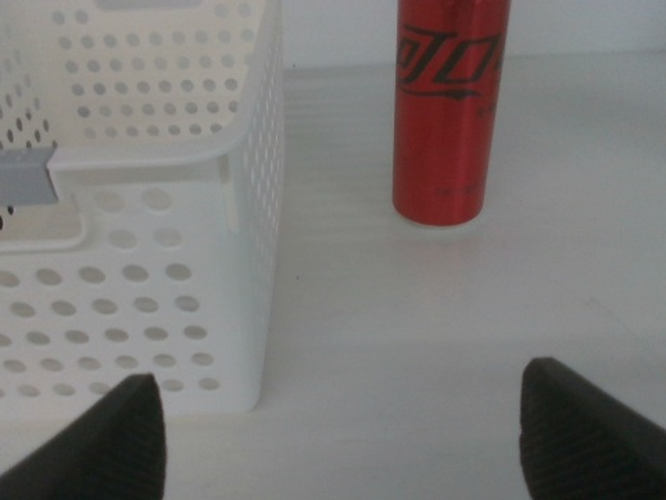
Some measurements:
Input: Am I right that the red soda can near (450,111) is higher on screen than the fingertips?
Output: Yes.
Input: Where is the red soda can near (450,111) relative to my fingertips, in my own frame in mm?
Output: The move is 59 millimetres right, 23 millimetres up and 225 millimetres forward.
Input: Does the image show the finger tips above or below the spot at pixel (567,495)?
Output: In the image, the finger tips are above the spot at pixel (567,495).
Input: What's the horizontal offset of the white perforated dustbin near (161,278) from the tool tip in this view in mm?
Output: Approximately 62 millimetres left.
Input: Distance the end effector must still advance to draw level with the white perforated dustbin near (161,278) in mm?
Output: 101 millimetres more.
